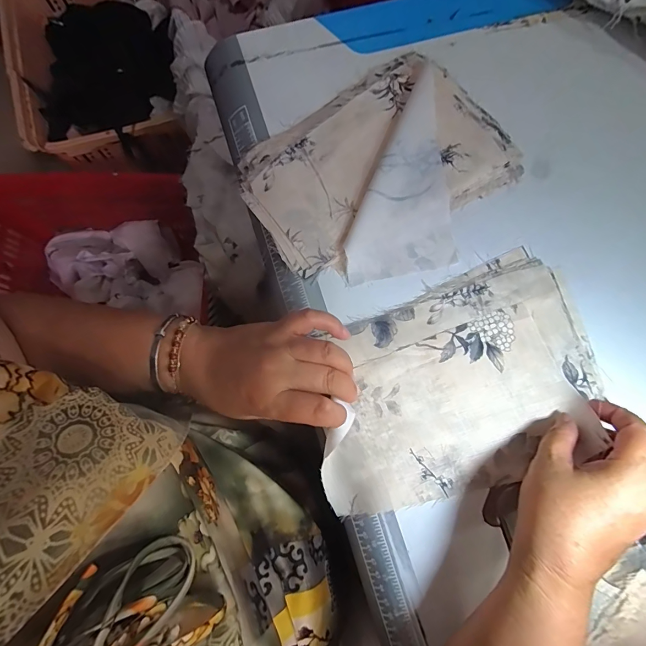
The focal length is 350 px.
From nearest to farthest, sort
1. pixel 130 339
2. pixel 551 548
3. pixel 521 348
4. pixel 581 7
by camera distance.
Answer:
1. pixel 551 548
2. pixel 130 339
3. pixel 521 348
4. pixel 581 7

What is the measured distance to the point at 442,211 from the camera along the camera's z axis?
0.338 m

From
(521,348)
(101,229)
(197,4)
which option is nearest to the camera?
(521,348)

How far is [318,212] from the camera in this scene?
1.074ft

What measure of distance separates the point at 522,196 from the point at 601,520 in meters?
0.282

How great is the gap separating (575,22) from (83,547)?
24.83 inches

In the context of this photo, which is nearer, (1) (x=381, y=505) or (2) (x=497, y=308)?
(1) (x=381, y=505)

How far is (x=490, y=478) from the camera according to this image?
11.53 inches

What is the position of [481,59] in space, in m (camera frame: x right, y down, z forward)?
(0.172, -0.285, 0.383)

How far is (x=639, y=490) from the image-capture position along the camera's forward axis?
21.9 centimetres

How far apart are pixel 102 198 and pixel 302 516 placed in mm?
933

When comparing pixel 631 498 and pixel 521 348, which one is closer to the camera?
pixel 631 498

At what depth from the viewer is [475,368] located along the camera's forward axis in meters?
0.309

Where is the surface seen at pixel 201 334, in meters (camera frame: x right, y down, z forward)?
(-0.096, 0.009, 0.281)

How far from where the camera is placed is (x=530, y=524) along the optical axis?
231 mm

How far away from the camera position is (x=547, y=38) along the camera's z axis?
1.274 feet

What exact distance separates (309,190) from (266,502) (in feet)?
0.909

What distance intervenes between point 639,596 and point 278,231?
0.414 m

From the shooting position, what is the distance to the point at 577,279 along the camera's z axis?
0.339m

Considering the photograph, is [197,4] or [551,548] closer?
[551,548]

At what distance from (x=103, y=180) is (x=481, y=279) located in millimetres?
903

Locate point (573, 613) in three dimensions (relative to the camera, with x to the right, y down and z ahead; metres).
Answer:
(0.145, 0.169, 0.206)

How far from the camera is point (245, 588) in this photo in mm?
215
